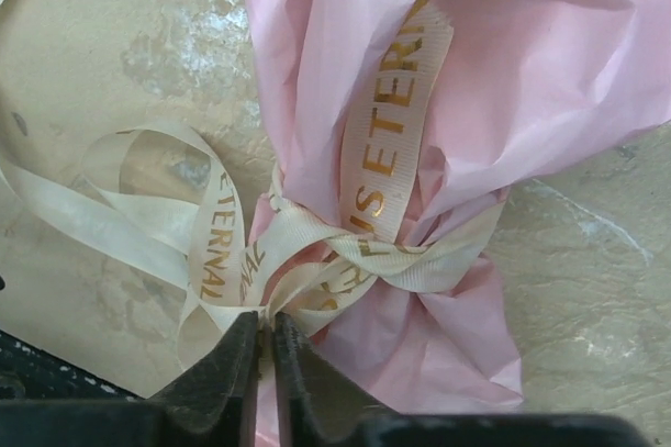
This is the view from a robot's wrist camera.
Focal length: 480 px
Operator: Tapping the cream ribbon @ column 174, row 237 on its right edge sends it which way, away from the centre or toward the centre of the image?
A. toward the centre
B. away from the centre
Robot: B.
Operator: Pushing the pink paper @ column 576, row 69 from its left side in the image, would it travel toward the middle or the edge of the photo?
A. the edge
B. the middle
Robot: A.
